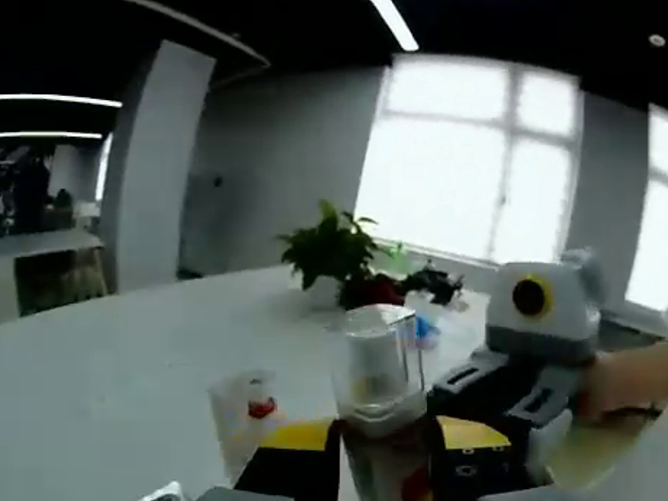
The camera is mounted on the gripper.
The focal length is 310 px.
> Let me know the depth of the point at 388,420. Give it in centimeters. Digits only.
9.4
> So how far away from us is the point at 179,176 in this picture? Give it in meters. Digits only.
2.618
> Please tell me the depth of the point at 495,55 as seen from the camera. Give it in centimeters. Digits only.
194.6
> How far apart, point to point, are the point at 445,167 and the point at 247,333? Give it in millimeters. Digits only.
1992
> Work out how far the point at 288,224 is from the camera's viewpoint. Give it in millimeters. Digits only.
2858
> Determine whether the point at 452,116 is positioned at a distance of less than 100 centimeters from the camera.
no
